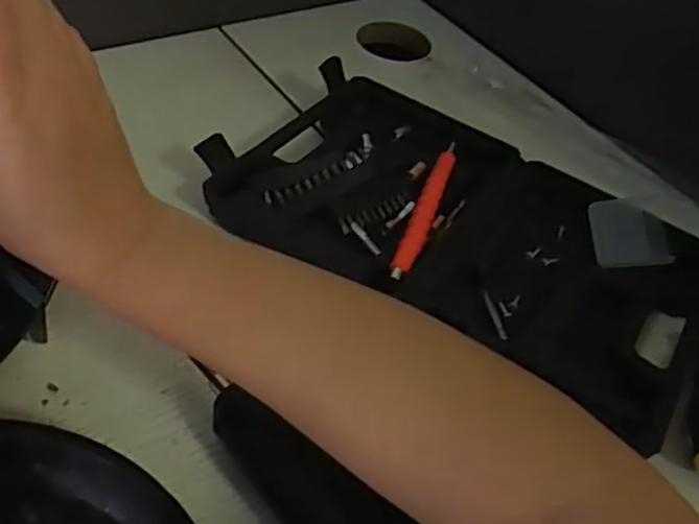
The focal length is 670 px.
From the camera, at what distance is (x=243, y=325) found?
264 mm

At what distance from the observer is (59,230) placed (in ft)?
0.847

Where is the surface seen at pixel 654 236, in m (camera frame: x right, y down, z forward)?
(0.227, -0.019, 0.495)

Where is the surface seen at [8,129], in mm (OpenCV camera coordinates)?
(-122, -47, 239)

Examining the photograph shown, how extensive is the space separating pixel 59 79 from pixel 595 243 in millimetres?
393

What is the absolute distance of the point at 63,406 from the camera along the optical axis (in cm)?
37.6

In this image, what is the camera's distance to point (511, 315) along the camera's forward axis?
1.492 feet

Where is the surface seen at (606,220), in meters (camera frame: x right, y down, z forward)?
(0.195, -0.031, 0.506)

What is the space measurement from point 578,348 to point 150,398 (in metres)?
0.272

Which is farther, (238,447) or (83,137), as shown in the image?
(238,447)

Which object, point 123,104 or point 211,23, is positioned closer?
point 123,104

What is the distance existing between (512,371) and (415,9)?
22.47 inches

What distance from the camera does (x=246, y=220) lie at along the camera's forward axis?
18.80 inches

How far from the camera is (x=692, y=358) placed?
0.439 meters

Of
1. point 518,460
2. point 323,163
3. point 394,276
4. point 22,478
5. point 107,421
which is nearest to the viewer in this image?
point 518,460

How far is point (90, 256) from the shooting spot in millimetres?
261

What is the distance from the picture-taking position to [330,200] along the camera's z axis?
0.488 m

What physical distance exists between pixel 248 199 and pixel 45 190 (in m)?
0.236

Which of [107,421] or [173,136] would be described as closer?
[107,421]

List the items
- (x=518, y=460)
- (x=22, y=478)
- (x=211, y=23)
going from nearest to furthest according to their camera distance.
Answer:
(x=518, y=460) → (x=22, y=478) → (x=211, y=23)

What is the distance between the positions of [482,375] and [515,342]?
175 mm

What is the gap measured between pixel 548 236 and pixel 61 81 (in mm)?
373

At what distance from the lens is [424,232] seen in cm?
47.4
